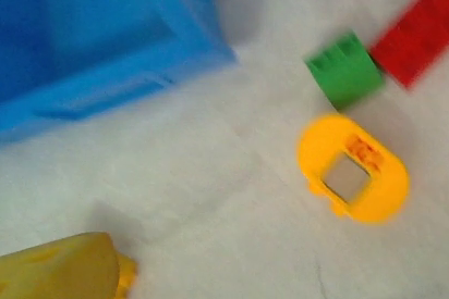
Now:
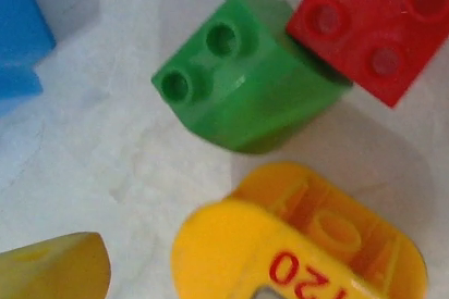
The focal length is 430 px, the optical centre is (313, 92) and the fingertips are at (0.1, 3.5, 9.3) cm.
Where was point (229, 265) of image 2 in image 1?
[326, 143]
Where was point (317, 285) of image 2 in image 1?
[368, 151]
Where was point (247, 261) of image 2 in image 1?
[336, 140]
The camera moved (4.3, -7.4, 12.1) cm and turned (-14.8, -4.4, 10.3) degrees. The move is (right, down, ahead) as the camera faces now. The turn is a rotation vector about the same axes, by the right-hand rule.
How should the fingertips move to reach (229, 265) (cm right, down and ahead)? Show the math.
Match in image 1: (326, 143)
Lens distortion: small
Corrected for the turn = (326, 143) rotated by (14.8, 4.4, -10.3) degrees = (358, 26)
Disparity in y = 26 − 265 = -239 px
Pixels from centre = 26 − 92 = -66 px
Depth = (focal length × move down − pixels from centre × move ahead) / disparity = (430 × (-7.4) − (-66) × 12.1) / (-239) = (-3182 − (-798.6)) / (-239) = -2383.4 / (-239) = 10.0 cm
Right of the camera = (x − centre x) × depth / focal length = (229 − 313) × 10.0 / 430 = -2.0 cm
Down from the camera = (y − centre y) × depth / focal length = (265 − 92) × 10.0 / 430 = 4.0 cm
Offset = (right, down, depth) − fingertips = (-2.0, 4.0, 10.0) − (0.1, 3.5, 9.3) = (-2.1, 0.5, 0.7) cm
Would closing now pinch that exact spot? maybe
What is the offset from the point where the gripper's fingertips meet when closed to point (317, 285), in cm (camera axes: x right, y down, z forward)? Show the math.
Match in image 1: (368, 151)
Lens distortion: small
Corrected for the turn = (368, 151) rotated by (14.8, 4.4, -10.3) degrees = (402, 26)
Disparity in y = 26 − 285 = -259 px
Pixels from centre = 26 − 92 = -66 px
Depth = (focal length × move down − pixels from centre × move ahead) / disparity = (430 × (-7.4) − (-66) × 12.1) / (-259) = (-3182 − (-798.6)) / (-259) = -2383.4 / (-259) = 9.2 cm
Right of the camera = (x − centre x) × depth / focal length = (317 − 313) × 9.2 / 430 = 0.1 cm
Down from the camera = (y − centre y) × depth / focal length = (285 − 92) × 9.2 / 430 = 4.1 cm
Offset = (right, down, depth) − fingertips = (0.1, 4.1, 9.2) − (0.1, 3.5, 9.3) = (0.0, 0.6, -0.1) cm
Would closing now pinch that exact spot? yes
